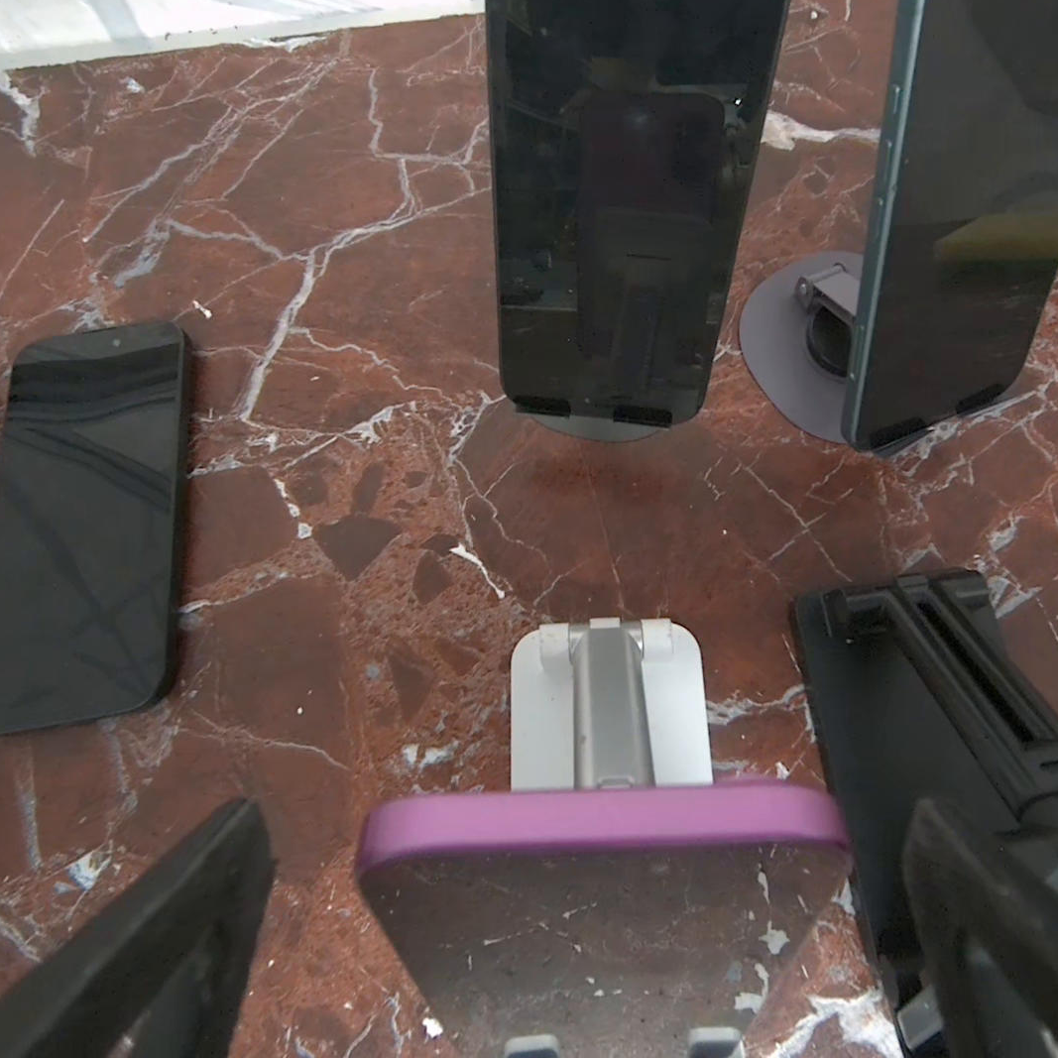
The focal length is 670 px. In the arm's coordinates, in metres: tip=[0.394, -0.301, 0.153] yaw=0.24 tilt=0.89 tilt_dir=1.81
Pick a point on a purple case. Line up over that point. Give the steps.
Purple case: pixel (599, 906)
Where the gripper would land: (583, 847)
Gap right in the image ≈ 0.002 m
Gap up in the image ≈ -0.009 m
Image right, in the arm's axes = (cos(yaw), sin(yaw)) = (cos(0.24), sin(0.24)) = (0.971, 0.238)
Image up, in the arm's axes = (-sin(yaw), cos(yaw)) = (-0.238, 0.971)
Move = gap right · image right + gap up · image up = 0.002 · (0.971, 0.238) + (-0.009) · (-0.238, 0.971) = (0.004, -0.008) m
New position = tip + move = (0.394, -0.301) + (0.004, -0.008) = (0.398, -0.309) m
Distance to move = √(0.004² + (-0.008)²) = 0.009 m
Lined up before moving (within 0.02 m)? 0.009 < 0.02, so yes
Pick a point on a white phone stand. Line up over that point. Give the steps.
White phone stand: pixel (609, 693)
Where the gripper would land: (583, 847)
Gap right in the image ≈ 0.008 m
Gap up in the image ≈ 0.030 m
Image right, in the arm's axes = (cos(yaw), sin(yaw)) = (cos(0.24), sin(0.24)) = (0.971, 0.238)
Image up, in the arm's axes = (-sin(yaw), cos(yaw)) = (-0.238, 0.971)
Move = gap right · image right + gap up · image up = 0.008 · (0.971, 0.238) + 0.030 · (-0.238, 0.971) = (0.001, 0.031) m
New position = tip + move = (0.394, -0.301) + (0.001, 0.031) = (0.395, -0.270) m
Distance to move = √(0.001² + 0.031²) = 0.031 m
Lined up before moving (within 0.02 m)? 0.031 ≥ 0.02, so no
